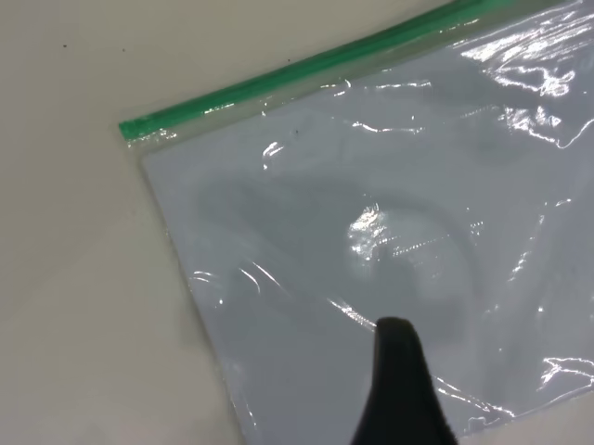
Query: How far does point x=157, y=164 sit from point x=357, y=108? (Unit: millimetres) Roughly is fine.
Result: 121
Query: Tell me the distance from the camera to point x=157, y=164. (Unit: millimetres) Roughly is fine.
Result: 330
Query: Measure how far point x=379, y=144 and point x=214, y=372 are from each other. (Unit: millimetres) Roughly is fine.
Result: 163
Query: Give me the depth of point x=129, y=36. (Unit: millimetres) Roughly is fine.
Result: 330
